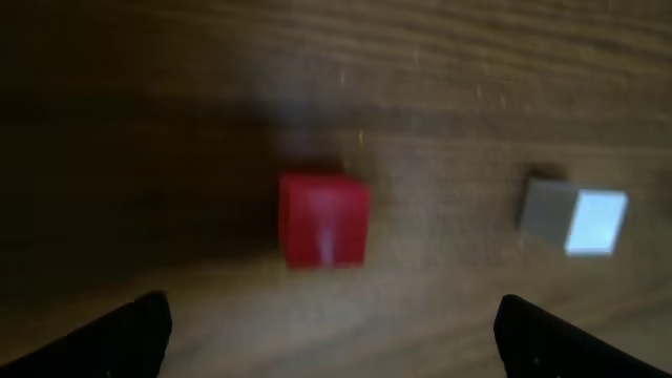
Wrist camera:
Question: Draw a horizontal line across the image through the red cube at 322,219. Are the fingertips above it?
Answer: no

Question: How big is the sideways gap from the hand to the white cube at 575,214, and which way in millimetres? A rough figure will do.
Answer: right by 96 mm

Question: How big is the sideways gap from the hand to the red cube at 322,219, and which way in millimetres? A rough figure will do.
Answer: left by 3 mm

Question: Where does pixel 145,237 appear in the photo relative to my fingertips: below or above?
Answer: above

